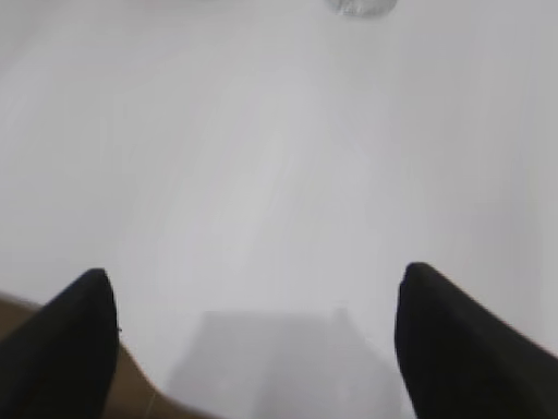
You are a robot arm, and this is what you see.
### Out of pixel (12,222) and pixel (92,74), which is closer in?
Pixel (12,222).

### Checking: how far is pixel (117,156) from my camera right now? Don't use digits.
Thirty-three centimetres.

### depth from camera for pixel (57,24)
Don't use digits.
Thirty-nine centimetres.

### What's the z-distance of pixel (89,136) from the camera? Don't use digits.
Thirty-four centimetres.

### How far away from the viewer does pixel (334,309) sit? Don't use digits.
Twenty-nine centimetres.

